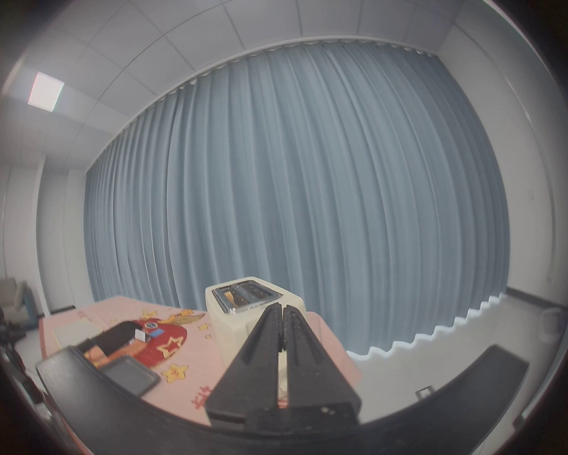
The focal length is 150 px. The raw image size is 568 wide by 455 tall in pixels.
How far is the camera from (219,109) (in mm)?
1041

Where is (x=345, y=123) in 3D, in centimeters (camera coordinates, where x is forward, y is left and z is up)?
(84.3, -39.6, 67.5)

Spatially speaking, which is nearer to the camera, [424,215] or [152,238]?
[424,215]

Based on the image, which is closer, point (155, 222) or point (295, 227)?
point (295, 227)

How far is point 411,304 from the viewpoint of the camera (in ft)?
2.641

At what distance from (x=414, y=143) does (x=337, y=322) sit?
4.295ft

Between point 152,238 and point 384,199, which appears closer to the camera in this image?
point 384,199

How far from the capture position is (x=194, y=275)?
1.031 m

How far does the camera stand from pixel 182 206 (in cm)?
111.2

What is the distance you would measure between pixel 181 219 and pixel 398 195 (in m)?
1.570

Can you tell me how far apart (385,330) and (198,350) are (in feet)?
3.859

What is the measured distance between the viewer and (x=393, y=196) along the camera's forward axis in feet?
2.671

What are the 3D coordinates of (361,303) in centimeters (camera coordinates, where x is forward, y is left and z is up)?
(87.0, -50.2, -49.4)

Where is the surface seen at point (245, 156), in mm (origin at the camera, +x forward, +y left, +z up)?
(1012, 274, 502)

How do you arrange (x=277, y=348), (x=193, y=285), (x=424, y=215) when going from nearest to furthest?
(x=277, y=348), (x=424, y=215), (x=193, y=285)

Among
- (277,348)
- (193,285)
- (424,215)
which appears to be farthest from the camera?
(193,285)

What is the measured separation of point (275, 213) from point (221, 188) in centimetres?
43.1

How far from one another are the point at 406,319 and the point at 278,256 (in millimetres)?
1030

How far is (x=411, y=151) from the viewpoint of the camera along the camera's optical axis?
763 millimetres

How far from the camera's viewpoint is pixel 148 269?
3.796 ft

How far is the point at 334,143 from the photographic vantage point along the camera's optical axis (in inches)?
34.05

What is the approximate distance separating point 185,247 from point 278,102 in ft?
4.318

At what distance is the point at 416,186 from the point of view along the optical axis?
77.1 centimetres
